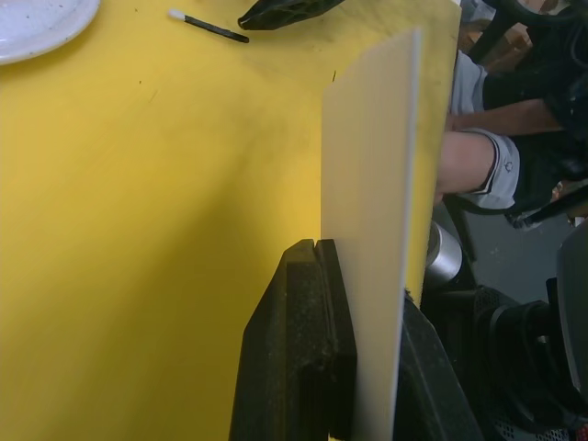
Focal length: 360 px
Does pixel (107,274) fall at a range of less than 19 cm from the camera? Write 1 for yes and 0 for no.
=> 1
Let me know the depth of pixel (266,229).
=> The camera is 14.2 cm from pixel (266,229).
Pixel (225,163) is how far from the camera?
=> It's about 14.8 cm away.
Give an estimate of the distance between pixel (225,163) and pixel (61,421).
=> roughly 10.0 cm
